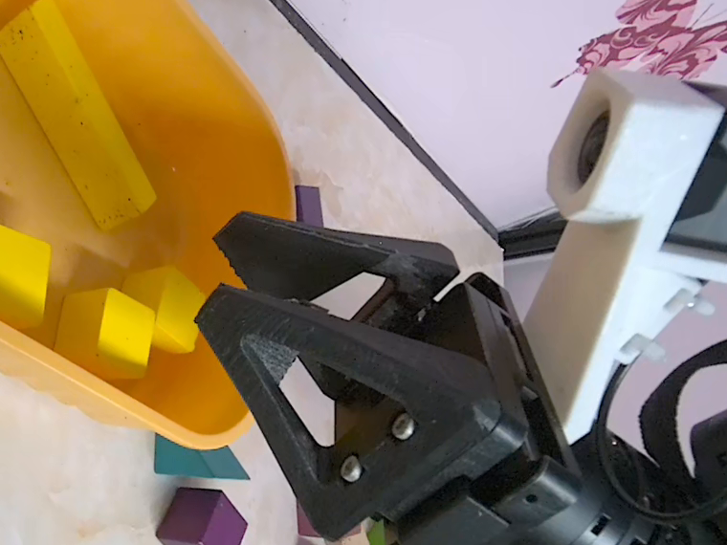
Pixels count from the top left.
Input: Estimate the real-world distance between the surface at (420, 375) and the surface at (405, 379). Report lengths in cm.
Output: About 0.4 cm
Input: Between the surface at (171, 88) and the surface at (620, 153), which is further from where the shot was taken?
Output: The surface at (171, 88)
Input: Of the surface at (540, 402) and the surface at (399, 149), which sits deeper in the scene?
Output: The surface at (399, 149)
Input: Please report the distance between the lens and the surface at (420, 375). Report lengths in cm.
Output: About 18.2 cm
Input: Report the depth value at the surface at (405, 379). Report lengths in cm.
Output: About 18.2 cm
